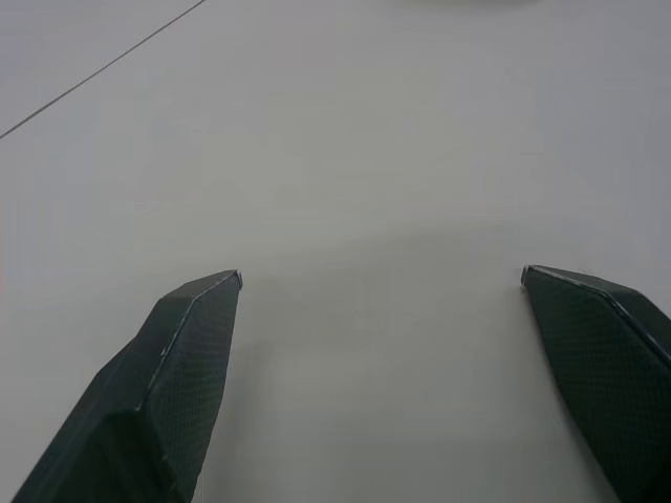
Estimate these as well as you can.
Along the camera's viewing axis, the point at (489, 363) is 9 centimeters out.
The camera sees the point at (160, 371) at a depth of 6 centimeters.
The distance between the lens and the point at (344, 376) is 9 centimeters.
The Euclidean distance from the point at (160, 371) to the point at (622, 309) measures 7 centimeters.
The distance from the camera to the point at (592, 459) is 8 centimeters.
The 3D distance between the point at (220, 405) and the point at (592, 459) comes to 8 centimeters.
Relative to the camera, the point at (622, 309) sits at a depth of 7 centimeters.
